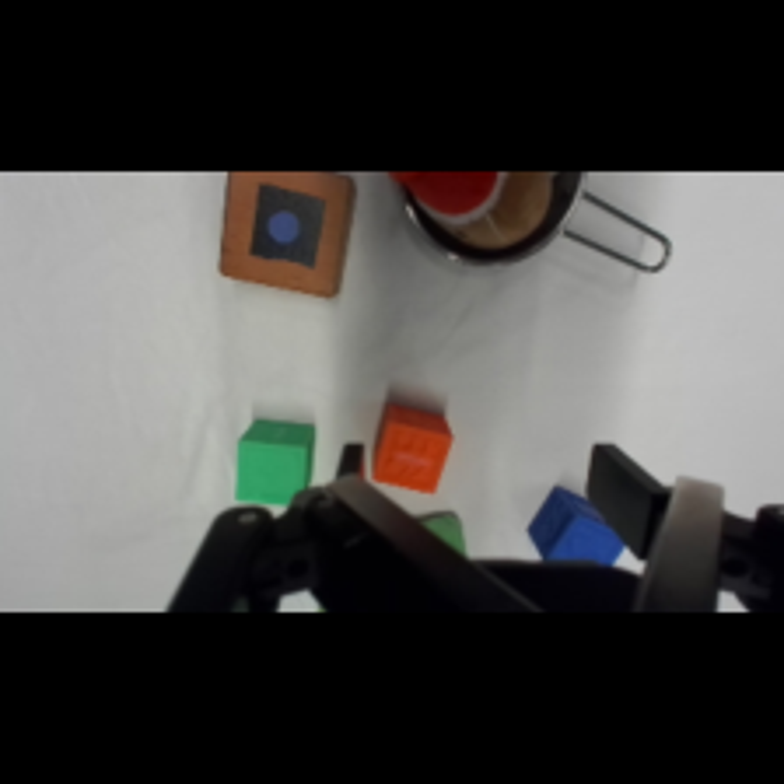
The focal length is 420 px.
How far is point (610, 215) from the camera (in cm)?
35.1
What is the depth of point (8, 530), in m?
0.41
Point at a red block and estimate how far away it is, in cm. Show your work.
Location: (414, 446)
Opposite edges: (378, 438), (445, 460)
Span in the image = √((445 − 378)² + (460 − 438)²) = 71 px
Physical span ≈ 5.7 cm
Depth = focal length × physical span ÷ span in the image = 420 × 5.7 ÷ 71 = 33.7 cm
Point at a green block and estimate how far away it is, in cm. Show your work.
Location: (274, 460)
Opposite edges: (272, 501), (279, 421)
Span in the image = √((279 − 272)² + (501 − 421)²) = 80 px
Physical span ≈ 6.9 cm
Depth = focal length × physical span ÷ span in the image = 420 × 6.9 ÷ 80 = 36.2 cm
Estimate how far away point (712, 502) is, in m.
0.10
